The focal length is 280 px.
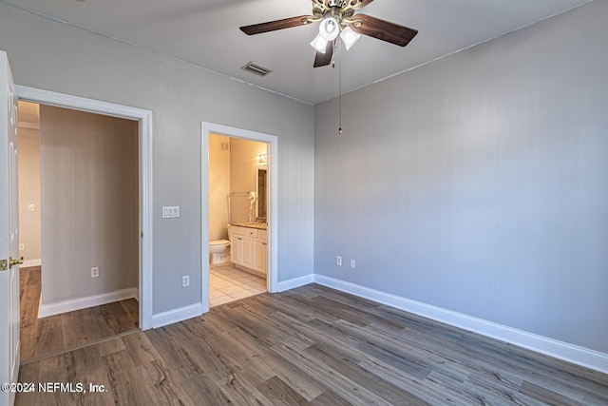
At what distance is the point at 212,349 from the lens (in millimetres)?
2414

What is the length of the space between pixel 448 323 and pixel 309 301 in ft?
5.17

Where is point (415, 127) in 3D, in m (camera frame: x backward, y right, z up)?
(-3.14, 1.26, 0.85)

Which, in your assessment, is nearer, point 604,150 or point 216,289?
point 604,150

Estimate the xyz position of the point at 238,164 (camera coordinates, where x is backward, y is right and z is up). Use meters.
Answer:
(-5.99, -1.40, 0.82)

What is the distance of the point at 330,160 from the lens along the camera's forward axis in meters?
4.09

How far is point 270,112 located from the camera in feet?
12.3

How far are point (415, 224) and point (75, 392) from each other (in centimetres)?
325

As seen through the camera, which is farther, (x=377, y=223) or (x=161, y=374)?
(x=377, y=223)

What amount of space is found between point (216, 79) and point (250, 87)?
0.46 metres

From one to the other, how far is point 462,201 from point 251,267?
10.8ft

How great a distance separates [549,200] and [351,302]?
2261mm

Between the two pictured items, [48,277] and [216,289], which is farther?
[216,289]

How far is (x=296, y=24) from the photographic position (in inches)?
70.3

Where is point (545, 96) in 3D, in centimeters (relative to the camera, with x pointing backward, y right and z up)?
(-232, 202, 89)

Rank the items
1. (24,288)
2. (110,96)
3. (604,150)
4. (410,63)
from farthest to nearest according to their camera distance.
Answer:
(24,288) > (410,63) > (110,96) > (604,150)

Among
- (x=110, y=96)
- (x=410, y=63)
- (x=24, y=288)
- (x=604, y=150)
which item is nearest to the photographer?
(x=604, y=150)

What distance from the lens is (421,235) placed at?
122 inches

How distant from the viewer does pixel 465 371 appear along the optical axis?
6.96 feet

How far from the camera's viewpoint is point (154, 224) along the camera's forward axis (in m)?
2.78

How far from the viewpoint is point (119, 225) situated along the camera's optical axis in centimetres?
359

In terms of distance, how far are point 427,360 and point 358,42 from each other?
2.86 m

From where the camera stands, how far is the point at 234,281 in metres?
4.34
